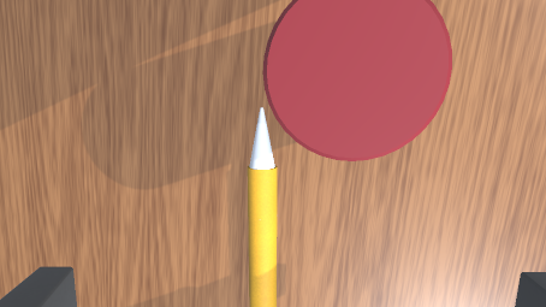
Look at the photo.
Prompt: Would the jaws have to travel up or down in the wrist-cam image to be aimed directly at the cylinder?
[A] up [B] down
Response: [A] up

Prompt: Should the end effector go left or right so it's aligned with the cylinder?
[A] left [B] right
Response: [B] right

Prompt: What's the left-right separation from the fingertips to the surface at (158, 75)?
[A] right by 5 centimetres [B] left by 5 centimetres
Response: [B] left by 5 centimetres

Prompt: Tell me how far the end effector's fingertips are from the pen.
[A] 1 centimetre [B] 6 centimetres [C] 13 centimetres [D] 3 centimetres
Response: [B] 6 centimetres

Prompt: How much more forward travel do the fingers need to be level with the surface at (158, 75)?
[A] 8 centimetres [B] 14 centimetres [C] 41 centimetres [D] 24 centimetres
Response: [A] 8 centimetres

Prompt: On the wrist camera, does the arm need to shift up or down to be pointed dead at the surface at (158, 75)?
[A] down [B] up
Response: [B] up

